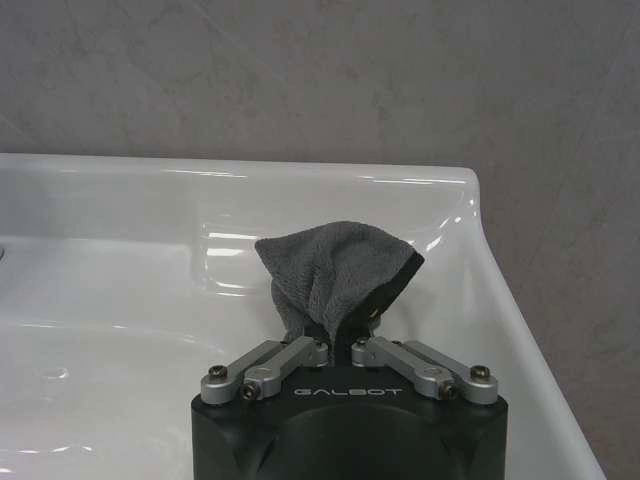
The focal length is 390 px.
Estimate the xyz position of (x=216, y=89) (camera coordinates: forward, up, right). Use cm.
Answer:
(27.9, 11.0, -7.1)

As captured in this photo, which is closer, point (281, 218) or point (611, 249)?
point (281, 218)

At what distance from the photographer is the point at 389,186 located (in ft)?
0.956

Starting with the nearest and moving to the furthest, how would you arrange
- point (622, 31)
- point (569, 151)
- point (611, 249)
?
point (622, 31)
point (569, 151)
point (611, 249)

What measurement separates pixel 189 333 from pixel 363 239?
13.4 cm

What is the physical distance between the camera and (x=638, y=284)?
14.33 inches

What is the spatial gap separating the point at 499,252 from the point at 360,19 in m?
0.229

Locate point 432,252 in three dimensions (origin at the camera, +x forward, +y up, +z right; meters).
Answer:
(0.279, -0.007, 0.084)

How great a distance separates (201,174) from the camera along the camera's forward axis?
296mm

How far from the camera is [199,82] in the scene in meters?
0.277

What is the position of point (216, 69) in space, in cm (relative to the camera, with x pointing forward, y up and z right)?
(27.2, 12.1, -6.9)

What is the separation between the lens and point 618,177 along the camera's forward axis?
304 millimetres

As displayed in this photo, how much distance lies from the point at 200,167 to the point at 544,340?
15.25 inches

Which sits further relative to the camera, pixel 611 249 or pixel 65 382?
pixel 611 249

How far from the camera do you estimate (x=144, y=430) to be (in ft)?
0.757

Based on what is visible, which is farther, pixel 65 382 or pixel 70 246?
pixel 70 246

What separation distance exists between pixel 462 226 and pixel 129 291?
0.246 metres

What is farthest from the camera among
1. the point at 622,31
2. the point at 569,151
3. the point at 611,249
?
the point at 611,249

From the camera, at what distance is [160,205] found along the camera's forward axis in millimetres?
303

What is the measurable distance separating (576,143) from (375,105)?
0.155 m

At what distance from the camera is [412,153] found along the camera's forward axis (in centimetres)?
30.1

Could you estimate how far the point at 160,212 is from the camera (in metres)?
0.305

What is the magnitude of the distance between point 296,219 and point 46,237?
0.211 meters
